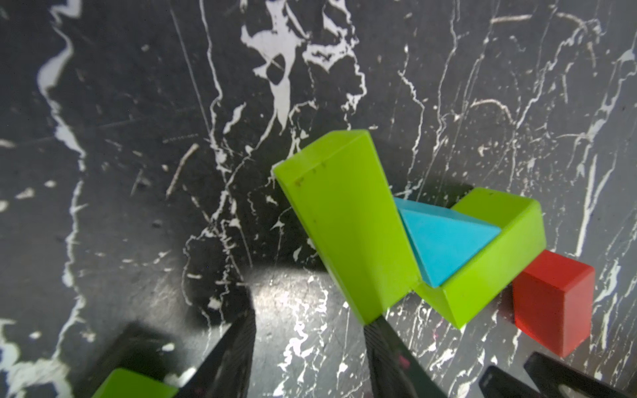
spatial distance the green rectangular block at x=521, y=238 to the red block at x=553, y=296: 3 inches
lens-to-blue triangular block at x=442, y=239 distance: 3 inches
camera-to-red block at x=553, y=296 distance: 5 inches
